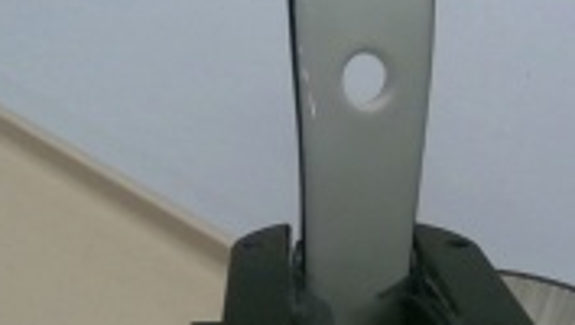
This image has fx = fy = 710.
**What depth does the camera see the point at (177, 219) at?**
25 cm.

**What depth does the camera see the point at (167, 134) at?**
30 cm.

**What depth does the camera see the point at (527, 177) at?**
28 cm.

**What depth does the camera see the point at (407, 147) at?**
9 cm.

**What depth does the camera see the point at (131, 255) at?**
25 cm.

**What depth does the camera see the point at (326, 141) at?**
9 cm.

